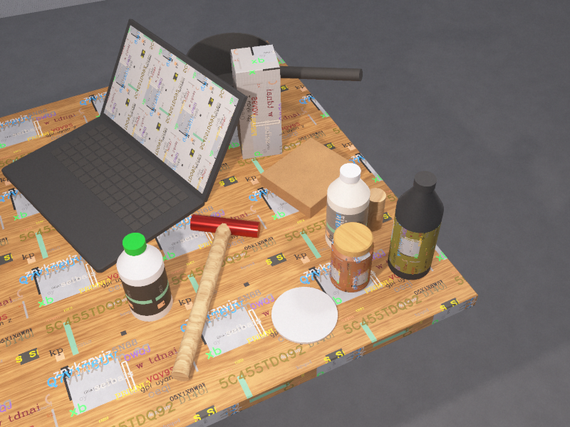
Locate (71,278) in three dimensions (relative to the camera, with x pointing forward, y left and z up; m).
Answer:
(1.041, 0.329, -0.100)

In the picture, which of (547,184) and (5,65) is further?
(5,65)

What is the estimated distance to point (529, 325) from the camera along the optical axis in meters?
2.049

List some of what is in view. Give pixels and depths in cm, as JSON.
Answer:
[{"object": "bottle", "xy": [415, 228], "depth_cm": 94.2}, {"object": "laptop", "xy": [135, 151], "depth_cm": 121.3}]

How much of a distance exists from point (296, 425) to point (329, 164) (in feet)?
3.137

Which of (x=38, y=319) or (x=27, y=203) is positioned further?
(x=27, y=203)

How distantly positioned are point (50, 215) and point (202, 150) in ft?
0.895

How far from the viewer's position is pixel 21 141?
4.119 ft

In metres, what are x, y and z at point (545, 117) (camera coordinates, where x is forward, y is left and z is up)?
(2.695, -1.038, 0.382)

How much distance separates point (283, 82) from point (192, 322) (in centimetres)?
59.9

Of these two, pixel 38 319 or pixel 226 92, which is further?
pixel 226 92

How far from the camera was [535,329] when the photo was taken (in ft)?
6.689

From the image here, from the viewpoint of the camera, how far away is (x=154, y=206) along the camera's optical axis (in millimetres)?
1124

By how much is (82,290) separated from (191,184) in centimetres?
25.2

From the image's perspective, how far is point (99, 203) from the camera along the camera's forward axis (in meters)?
1.130

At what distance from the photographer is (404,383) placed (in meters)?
1.926

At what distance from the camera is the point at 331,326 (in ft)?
3.186

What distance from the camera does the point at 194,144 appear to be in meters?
1.132
